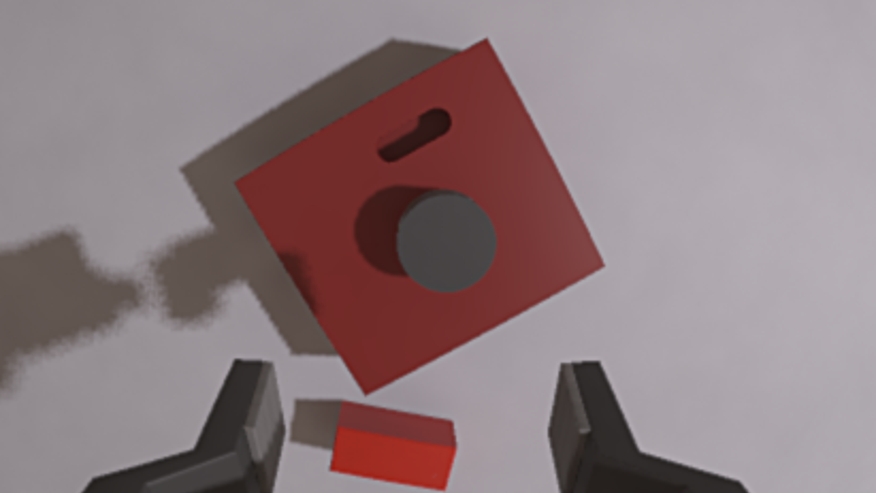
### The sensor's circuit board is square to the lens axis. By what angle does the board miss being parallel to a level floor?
~11°

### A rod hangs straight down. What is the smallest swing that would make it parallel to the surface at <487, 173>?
~90°

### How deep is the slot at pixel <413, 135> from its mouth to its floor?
~0.6 inches

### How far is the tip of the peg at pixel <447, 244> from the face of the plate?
~0.7 inches

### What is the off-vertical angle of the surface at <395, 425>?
~1°

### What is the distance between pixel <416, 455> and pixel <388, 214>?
~4.2 inches

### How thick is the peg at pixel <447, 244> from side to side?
~1.3 inches

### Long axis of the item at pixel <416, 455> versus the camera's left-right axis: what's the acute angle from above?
~12°

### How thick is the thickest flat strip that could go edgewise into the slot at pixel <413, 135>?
~0.4 inches

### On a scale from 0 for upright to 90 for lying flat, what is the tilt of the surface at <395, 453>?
~90°

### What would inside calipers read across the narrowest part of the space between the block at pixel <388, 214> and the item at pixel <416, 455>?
~0.9 inches

